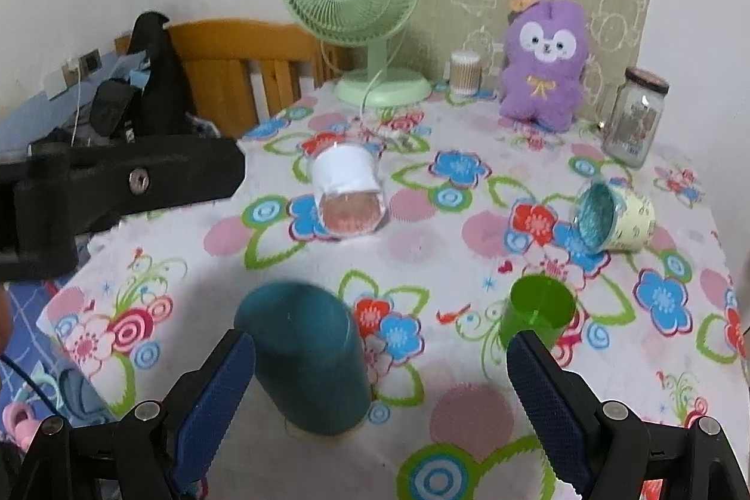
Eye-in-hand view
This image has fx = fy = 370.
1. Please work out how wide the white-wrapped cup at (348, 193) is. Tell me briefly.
Probably around 0.061m.
